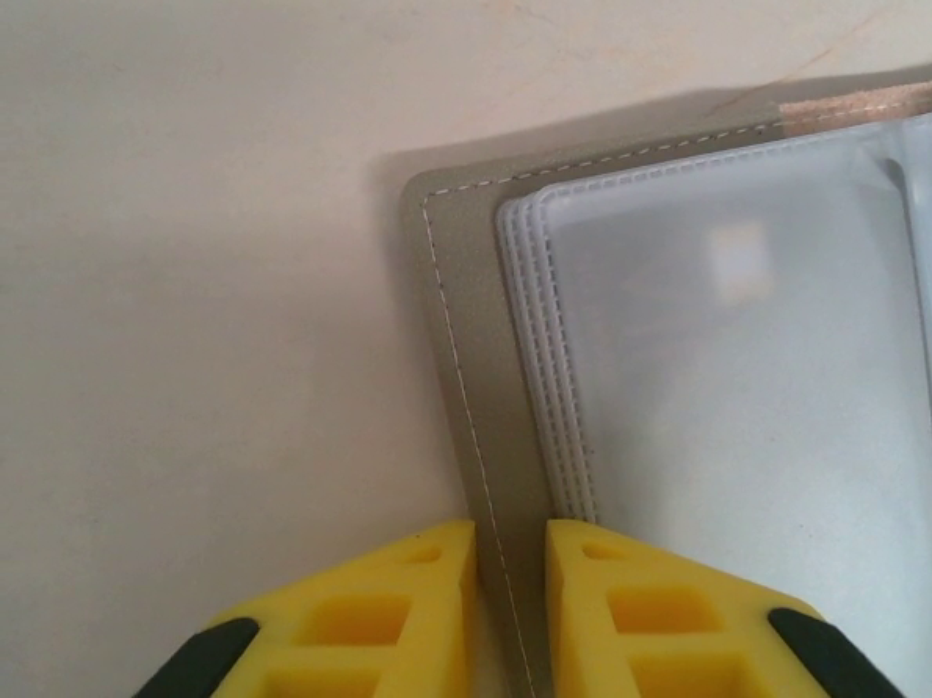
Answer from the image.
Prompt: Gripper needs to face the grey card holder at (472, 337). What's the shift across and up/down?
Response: 6 mm left, 31 mm up.

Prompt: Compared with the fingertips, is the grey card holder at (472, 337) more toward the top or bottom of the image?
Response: Top.

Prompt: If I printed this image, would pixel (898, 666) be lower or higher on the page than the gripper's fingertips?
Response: Lower.

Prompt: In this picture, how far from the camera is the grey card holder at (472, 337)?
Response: 91 mm.

